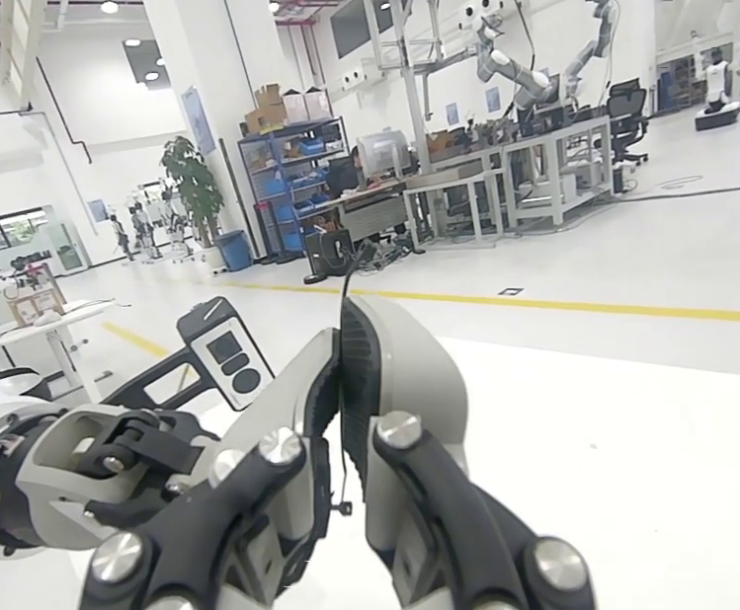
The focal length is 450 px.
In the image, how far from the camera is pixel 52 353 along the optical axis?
8.581ft

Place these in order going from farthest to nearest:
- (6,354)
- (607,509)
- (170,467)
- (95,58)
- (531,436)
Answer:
(95,58) → (6,354) → (531,436) → (607,509) → (170,467)

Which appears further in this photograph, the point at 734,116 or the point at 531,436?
the point at 734,116

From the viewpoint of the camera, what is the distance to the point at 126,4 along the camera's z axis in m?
6.297

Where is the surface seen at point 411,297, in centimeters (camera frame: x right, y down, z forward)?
(27.5, -4.0, 314.7)

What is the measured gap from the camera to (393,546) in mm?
86

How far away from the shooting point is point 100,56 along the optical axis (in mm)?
6268

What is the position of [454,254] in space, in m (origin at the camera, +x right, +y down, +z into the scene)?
(0.719, -0.427, 3.928)

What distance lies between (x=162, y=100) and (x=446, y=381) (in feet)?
25.969

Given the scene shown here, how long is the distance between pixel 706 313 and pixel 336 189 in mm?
3300

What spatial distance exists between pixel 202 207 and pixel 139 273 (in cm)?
162.7

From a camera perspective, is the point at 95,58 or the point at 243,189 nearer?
the point at 243,189

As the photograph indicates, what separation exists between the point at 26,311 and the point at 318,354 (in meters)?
3.001

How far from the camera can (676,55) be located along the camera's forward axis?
18.458 ft

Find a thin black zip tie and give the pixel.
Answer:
(349, 276)

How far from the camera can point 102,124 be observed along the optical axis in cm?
636.7

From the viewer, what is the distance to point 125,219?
634.4cm

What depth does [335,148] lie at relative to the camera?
483.4cm
